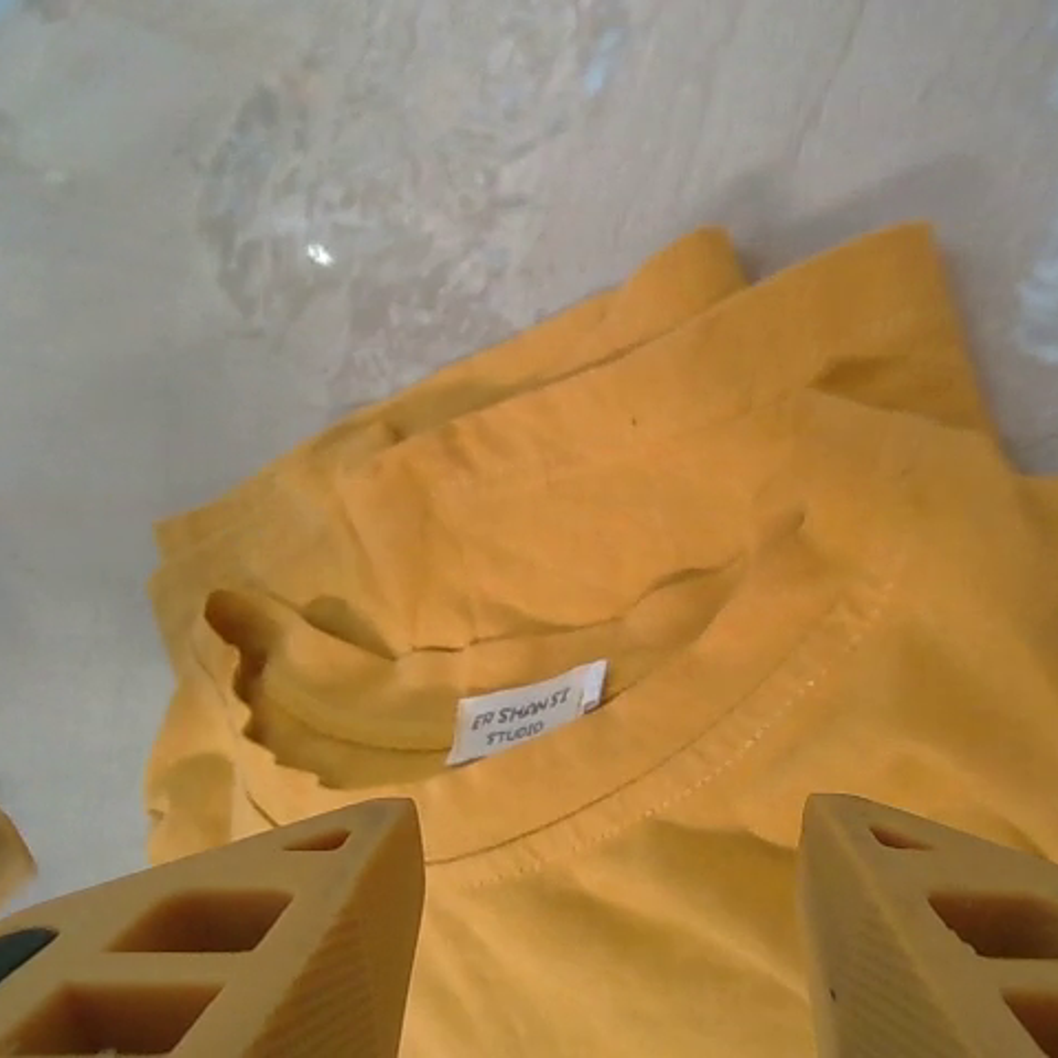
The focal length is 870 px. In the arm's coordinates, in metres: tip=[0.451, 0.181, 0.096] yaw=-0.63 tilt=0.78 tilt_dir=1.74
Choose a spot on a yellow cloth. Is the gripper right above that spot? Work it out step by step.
Yellow cloth: pixel (735, 490)
Going straight down, the gripper lands at: (811, 752)
Gap right in the image ≈ -0.023 m
Gap up in the image ≈ 0.044 m
Image right, in the arm's axes = (cos(yaw), sin(yaw)) = (cos(-0.63), sin(-0.63)) = (0.808, -0.589)
Image up, in the arm's axes = (-sin(yaw), cos(yaw)) = (0.589, 0.808)
Move = gap right · image right + gap up · image up = -0.023 · (0.808, -0.589) + 0.044 · (0.589, 0.808) = (0.007, 0.049) m
Target = tip + move = (0.451, 0.181) + (0.007, 0.049) = (0.458, 0.230) m
Length of the move = √(0.007² + 0.049²) = 0.049 m
Lined up (within 0.02 m)? 0.049 ≥ 0.02, so no
